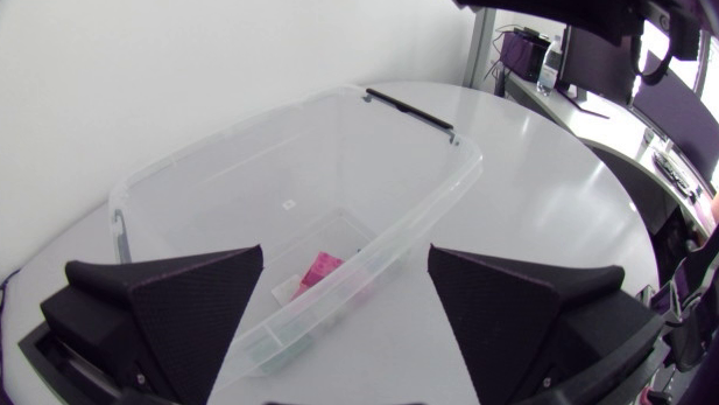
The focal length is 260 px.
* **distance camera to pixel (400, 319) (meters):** 0.279
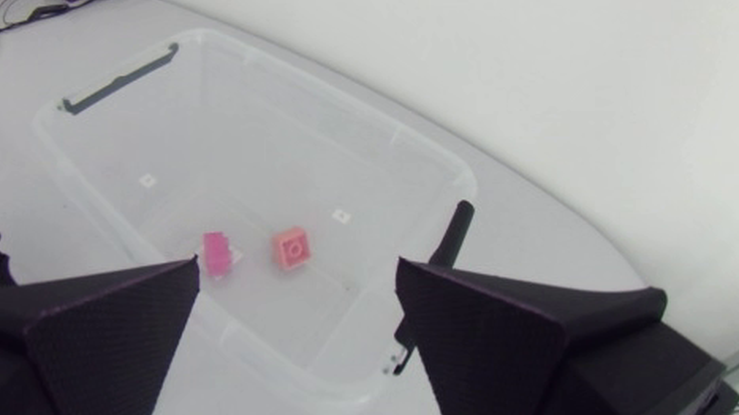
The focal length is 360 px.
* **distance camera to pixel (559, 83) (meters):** 0.462
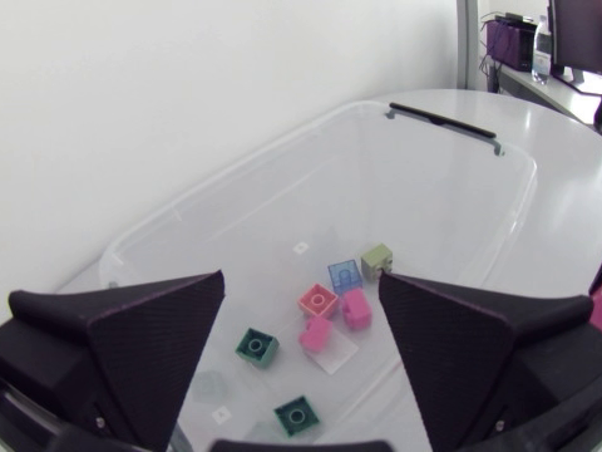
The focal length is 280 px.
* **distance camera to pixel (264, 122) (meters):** 0.572
